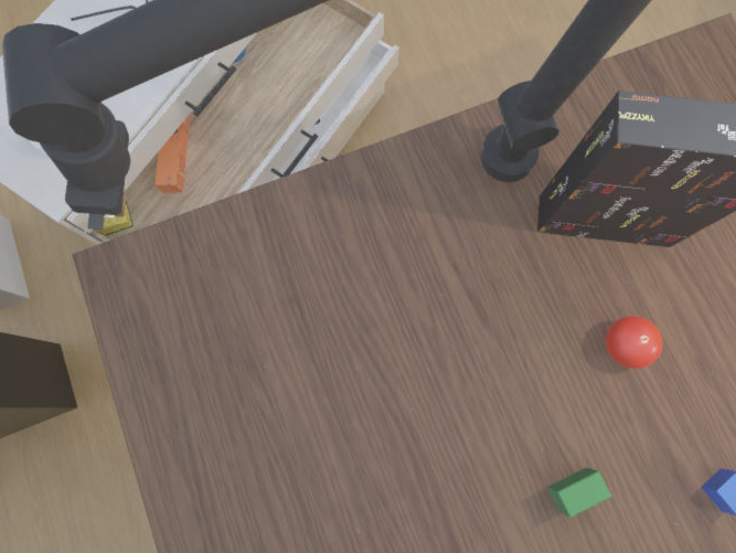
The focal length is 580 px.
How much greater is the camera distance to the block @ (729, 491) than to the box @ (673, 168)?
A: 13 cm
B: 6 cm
A: 13 cm
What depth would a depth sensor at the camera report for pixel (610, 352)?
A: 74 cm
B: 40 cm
A: 74 cm
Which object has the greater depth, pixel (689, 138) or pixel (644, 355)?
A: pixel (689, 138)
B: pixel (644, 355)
B: pixel (644, 355)
